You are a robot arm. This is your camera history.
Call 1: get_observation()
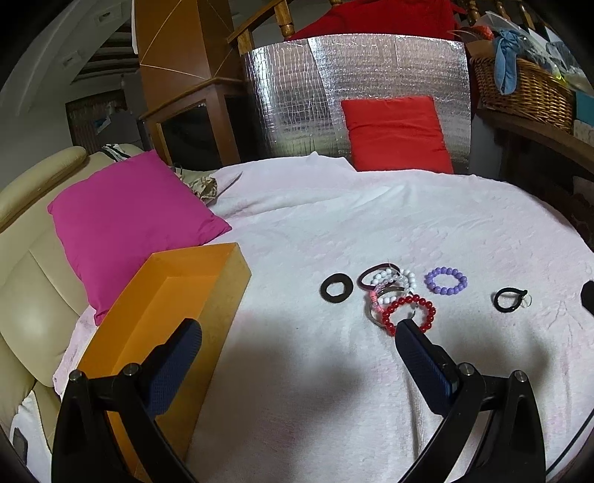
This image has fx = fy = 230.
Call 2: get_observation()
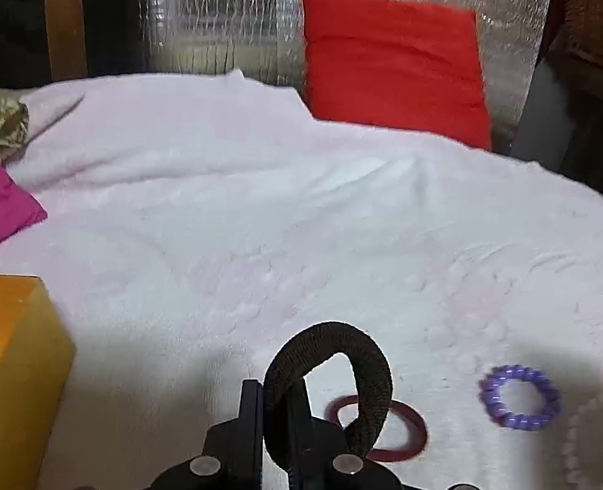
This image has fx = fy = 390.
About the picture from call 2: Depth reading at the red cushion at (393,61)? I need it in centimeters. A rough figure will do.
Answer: 70 centimeters
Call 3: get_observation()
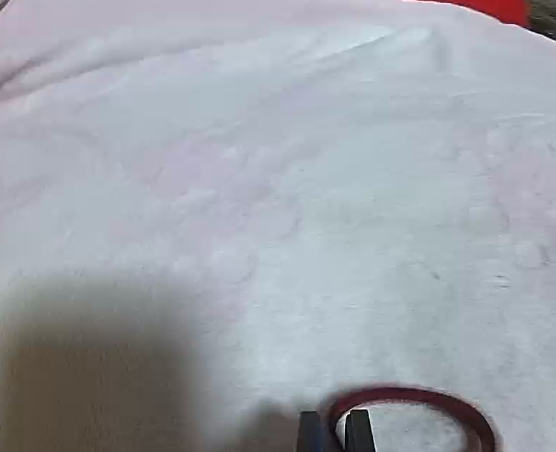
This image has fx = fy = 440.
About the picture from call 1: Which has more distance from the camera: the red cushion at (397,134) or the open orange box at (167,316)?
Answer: the red cushion
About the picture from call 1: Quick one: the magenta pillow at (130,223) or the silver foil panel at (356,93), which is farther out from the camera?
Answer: the silver foil panel
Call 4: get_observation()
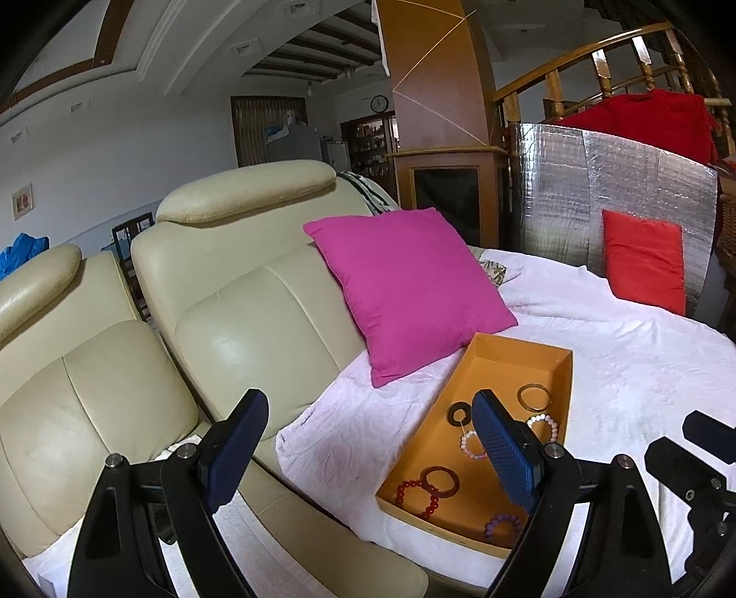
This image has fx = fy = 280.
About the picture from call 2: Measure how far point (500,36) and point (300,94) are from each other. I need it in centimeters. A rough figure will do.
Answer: 54 centimeters
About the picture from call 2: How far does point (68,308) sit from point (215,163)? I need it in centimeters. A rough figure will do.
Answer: 26 centimeters
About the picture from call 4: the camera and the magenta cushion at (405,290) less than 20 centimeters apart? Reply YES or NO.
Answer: NO
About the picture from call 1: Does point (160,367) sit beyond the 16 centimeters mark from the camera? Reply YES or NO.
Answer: NO
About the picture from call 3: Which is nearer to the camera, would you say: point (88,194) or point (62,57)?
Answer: point (88,194)
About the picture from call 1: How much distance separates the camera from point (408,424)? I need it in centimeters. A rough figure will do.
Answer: 14 centimeters
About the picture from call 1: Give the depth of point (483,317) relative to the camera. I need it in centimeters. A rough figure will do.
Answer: 20 centimeters
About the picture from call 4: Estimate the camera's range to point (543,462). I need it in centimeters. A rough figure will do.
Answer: 6 centimeters
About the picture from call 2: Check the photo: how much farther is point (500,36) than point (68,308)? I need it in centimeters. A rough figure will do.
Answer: 54 centimeters
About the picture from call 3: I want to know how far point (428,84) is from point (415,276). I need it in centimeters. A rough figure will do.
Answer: 20 centimeters
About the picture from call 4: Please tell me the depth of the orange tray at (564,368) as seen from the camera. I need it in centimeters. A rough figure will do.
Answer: 41 centimeters
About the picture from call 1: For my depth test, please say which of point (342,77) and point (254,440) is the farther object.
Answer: point (342,77)
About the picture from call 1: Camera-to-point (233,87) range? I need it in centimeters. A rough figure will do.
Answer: 77 centimeters
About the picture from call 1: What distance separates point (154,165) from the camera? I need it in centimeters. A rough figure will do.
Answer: 49 centimeters
